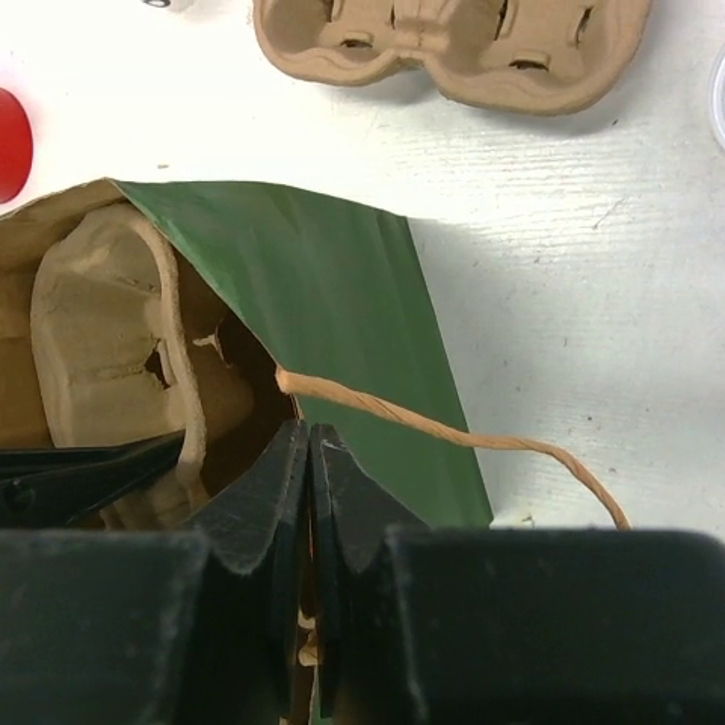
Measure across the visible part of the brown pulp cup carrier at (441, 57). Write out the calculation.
Real span ≈ 19.6 cm
Edge pixels: (269, 57), (632, 57)
Apparent span = 632 − 269 = 363 px
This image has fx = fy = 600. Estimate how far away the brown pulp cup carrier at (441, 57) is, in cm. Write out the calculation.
Distance = focal length × real span / apparent span = 600 × 19.6 / 363 = 32.4 cm
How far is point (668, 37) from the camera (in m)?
0.307
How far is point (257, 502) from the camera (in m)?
0.091
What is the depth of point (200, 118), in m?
0.449
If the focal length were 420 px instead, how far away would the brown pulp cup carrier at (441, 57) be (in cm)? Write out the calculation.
Distance = focal length × real span / apparent span = 420 × 19.6 / 363 = 22.7 cm
